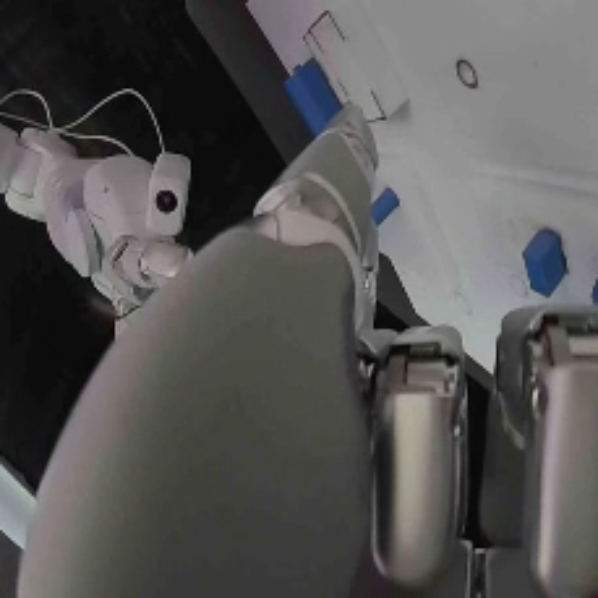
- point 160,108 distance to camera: 110.7 cm.
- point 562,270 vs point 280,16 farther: Point 280,16.
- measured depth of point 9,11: 88.2 cm.
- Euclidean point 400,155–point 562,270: 14.2 cm.
